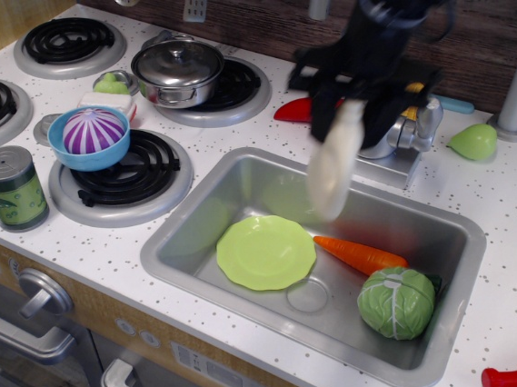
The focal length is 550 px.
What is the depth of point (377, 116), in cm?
39.7
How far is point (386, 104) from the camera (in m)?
0.38
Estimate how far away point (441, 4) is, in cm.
32.5
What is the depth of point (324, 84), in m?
0.37
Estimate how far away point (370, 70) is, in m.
0.36
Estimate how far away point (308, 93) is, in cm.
38.4
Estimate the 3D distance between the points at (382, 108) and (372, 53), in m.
0.05
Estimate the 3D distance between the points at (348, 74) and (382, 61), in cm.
2.3
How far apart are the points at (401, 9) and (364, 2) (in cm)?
2.4
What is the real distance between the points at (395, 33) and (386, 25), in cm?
1.5
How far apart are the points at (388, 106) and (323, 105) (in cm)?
4.5
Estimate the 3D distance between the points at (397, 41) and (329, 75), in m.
0.05
